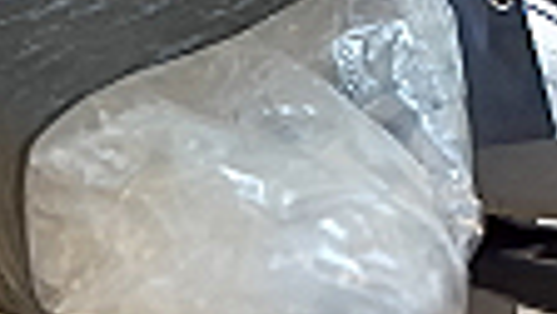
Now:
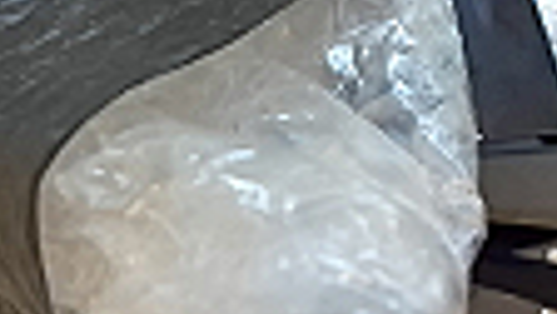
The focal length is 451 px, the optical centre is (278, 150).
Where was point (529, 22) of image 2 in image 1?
[524, 52]
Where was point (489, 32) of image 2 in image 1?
[485, 57]
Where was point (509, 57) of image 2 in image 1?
[502, 83]
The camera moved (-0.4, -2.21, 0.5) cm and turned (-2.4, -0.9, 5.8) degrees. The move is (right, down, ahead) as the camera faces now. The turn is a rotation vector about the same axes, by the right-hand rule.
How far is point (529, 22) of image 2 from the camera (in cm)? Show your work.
Match in image 1: (524, 52)
Lens distortion: small
Without the rotation = (524, 52) rotated by (2.4, 0.9, -5.8) degrees = (524, 6)
Disparity in y = 6 - 22 = -16 px
Pixels from centre = 6 - 150 = -144 px
Depth = (focal length × move down - pixels from centre × move ahead) / disparity = (451 × (-2.21) - (-144) × 0.5) / (-16) = (-996.71 - (-72)) / (-16) = -924.71 / (-16) = 57.8 cm
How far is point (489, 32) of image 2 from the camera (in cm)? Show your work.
Match in image 1: (485, 57)
Lens distortion: small
Without the rotation = (485, 57) rotated by (2.4, 0.9, -5.8) degrees = (484, 15)
Disparity in y = 15 - 32 = -17 px
Pixels from centre = 15 - 150 = -135 px
Depth = (focal length × move down - pixels from centre × move ahead) / disparity = (451 × (-2.21) - (-135) × 0.5) / (-17) = (-996.71 - (-67.5)) / (-17) = -929.21 / (-17) = 54.7 cm
